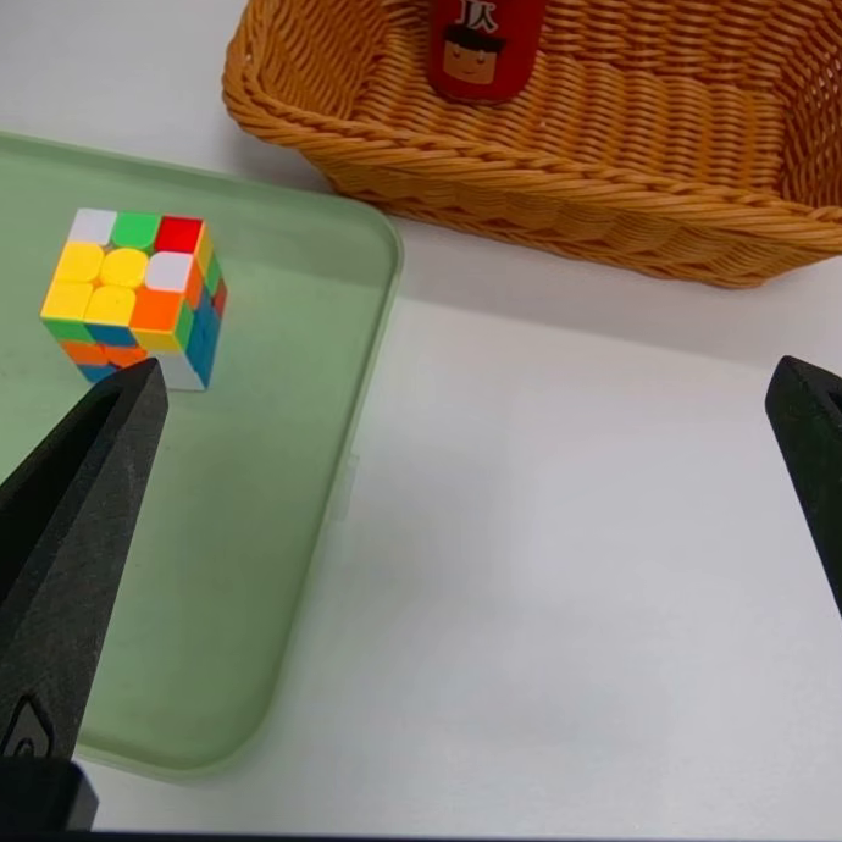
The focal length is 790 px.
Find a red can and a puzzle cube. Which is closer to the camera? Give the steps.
Red can: at (467, 75), depth ~ 40.1 cm
Puzzle cube: at (137, 292), depth ~ 31.7 cm
Comparison: 31.7 < 40.1
Answer: puzzle cube
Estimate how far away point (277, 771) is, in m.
0.30
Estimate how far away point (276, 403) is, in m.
0.36
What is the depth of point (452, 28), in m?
0.38
